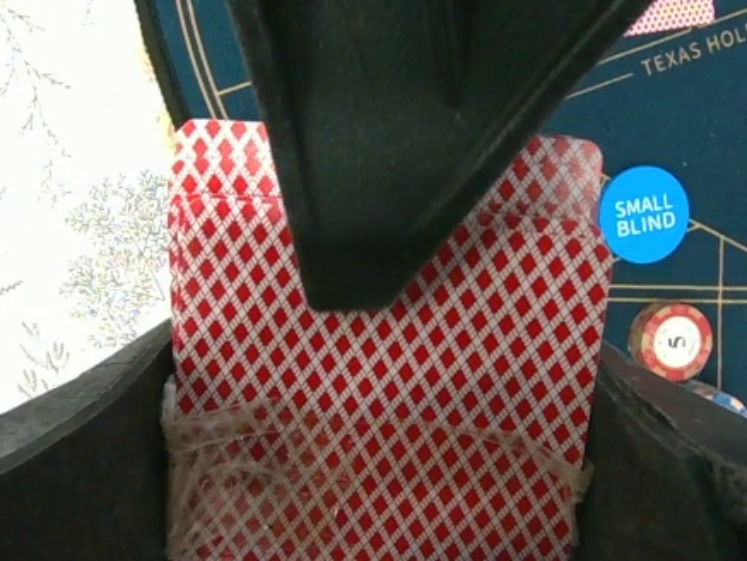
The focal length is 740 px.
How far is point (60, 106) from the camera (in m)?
0.335
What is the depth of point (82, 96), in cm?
33.6
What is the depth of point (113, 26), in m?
0.335
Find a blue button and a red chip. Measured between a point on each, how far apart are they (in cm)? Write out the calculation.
Blue button: at (643, 214), depth ≈ 38.1 cm
Red chip: at (672, 339), depth ≈ 38.0 cm
Offset across the image ≈ 6.6 cm
Depth offset = 38.1 - 38.0 = 0.1 cm
Straight-line distance = sqrt(offset across the image^2 + depth offset^2) = sqrt(6.6^2 + 0.1^2) = 6.6 cm
